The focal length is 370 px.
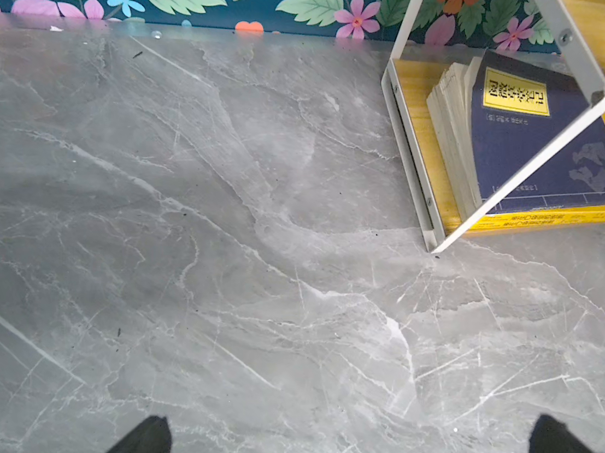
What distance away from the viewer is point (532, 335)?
323mm

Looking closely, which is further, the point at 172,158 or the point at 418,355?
the point at 172,158

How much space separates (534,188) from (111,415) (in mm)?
365

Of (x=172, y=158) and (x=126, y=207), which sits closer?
(x=126, y=207)

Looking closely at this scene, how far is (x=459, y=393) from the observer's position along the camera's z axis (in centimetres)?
29.3

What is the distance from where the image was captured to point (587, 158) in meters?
0.327

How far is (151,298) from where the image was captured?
296mm

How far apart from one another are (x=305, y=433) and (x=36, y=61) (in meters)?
0.384

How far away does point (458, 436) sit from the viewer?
0.916ft

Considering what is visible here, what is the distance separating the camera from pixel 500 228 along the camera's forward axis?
0.325 m

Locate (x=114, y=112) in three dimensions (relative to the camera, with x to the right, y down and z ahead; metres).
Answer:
(-0.166, -0.096, 0.358)

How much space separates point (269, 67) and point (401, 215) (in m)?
0.209

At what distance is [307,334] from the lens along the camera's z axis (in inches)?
11.75

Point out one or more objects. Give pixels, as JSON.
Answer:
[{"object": "navy book", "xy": [544, 135]}]

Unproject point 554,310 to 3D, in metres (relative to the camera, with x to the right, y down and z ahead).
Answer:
(0.255, 0.080, 0.337)

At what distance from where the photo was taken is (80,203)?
0.319 metres

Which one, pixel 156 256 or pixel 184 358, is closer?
pixel 184 358

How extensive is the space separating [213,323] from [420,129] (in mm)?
254
